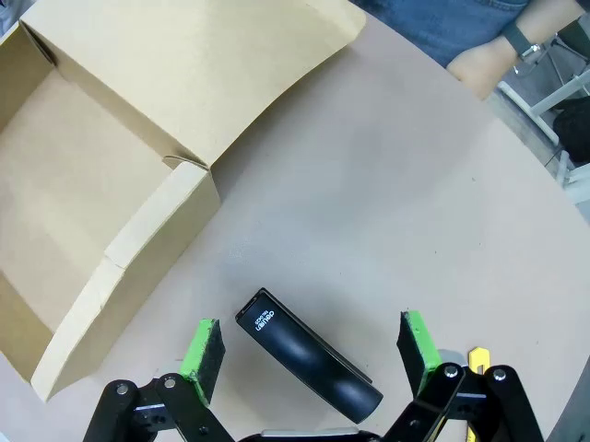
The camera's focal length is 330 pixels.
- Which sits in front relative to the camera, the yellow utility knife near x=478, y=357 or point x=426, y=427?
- point x=426, y=427
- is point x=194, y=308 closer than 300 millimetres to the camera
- yes
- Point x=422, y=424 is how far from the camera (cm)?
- approximately 7 centimetres
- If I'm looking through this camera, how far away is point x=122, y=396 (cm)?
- approximately 8 centimetres
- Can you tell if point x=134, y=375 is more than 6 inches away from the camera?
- yes
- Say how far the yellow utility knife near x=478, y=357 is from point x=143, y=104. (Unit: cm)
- approximately 33 centimetres
